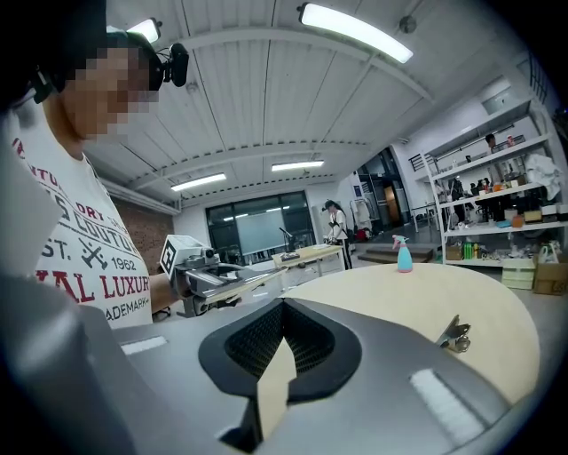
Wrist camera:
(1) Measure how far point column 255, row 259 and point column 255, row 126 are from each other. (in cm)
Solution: 328 cm
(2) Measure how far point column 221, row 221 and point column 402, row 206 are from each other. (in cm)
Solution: 603 cm
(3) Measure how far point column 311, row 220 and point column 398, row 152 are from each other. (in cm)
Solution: 412 cm
